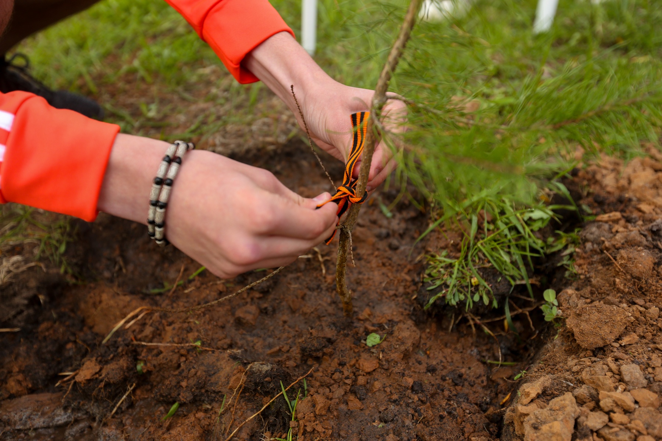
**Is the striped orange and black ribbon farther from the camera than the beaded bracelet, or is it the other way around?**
The striped orange and black ribbon.

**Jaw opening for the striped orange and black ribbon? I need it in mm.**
24 millimetres.

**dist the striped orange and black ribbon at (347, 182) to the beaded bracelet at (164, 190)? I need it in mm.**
129 millimetres.

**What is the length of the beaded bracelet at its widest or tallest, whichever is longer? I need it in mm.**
60 millimetres.

